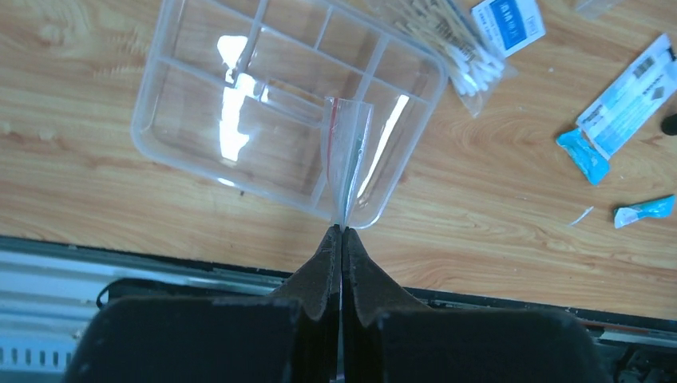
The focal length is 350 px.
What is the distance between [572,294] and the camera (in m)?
0.399

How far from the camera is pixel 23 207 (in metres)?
0.279

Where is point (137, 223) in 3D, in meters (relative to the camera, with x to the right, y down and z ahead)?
(-0.180, 0.025, 0.297)

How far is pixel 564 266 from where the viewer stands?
1.252 ft

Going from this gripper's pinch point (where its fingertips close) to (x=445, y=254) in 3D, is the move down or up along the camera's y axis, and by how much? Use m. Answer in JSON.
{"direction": "down", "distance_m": 0.043}

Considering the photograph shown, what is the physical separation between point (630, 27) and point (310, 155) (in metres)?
0.300

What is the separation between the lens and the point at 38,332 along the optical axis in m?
0.317

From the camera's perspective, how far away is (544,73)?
0.987ft

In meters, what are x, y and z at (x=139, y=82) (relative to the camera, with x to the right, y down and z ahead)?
(-0.156, -0.085, 0.259)

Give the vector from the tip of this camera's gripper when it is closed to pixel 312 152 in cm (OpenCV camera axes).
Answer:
(-2.6, -5.4, 14.8)

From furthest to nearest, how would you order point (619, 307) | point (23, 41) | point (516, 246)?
1. point (619, 307)
2. point (516, 246)
3. point (23, 41)

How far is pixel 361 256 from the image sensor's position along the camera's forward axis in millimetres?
108

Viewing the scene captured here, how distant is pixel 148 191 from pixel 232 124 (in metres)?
0.093

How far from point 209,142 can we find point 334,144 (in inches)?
6.58

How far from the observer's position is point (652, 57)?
0.305m

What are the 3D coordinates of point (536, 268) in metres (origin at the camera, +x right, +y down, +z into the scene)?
(0.212, 0.081, 0.377)

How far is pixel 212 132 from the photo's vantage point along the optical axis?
0.279 metres

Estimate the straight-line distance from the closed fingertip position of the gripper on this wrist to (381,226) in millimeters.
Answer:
187

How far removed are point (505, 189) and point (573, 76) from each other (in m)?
0.116

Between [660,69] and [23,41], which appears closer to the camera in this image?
[23,41]

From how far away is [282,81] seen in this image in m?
0.273

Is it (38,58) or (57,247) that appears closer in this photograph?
(38,58)

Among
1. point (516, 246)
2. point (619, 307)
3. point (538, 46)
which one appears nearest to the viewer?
point (538, 46)

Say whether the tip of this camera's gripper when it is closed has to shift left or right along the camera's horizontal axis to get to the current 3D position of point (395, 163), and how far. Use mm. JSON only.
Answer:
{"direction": "right", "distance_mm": 47}

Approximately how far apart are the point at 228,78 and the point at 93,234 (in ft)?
0.593

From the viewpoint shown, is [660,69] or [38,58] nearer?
[38,58]

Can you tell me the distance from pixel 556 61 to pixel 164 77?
326 millimetres
